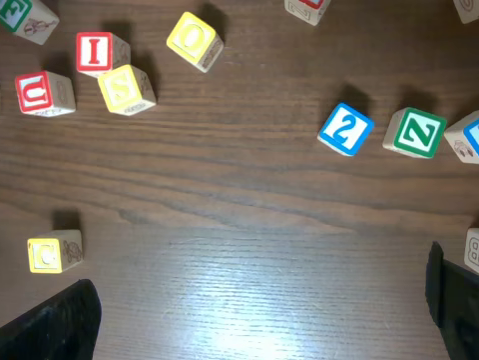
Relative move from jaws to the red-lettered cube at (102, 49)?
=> Left by 120 mm / up by 58 mm / forward by 199 mm.
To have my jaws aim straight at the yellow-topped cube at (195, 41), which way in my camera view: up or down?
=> Up.
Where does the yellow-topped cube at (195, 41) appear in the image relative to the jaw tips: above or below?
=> Above.
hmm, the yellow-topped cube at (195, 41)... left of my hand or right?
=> Left.
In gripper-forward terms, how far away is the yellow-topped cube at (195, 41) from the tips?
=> ~193 mm.
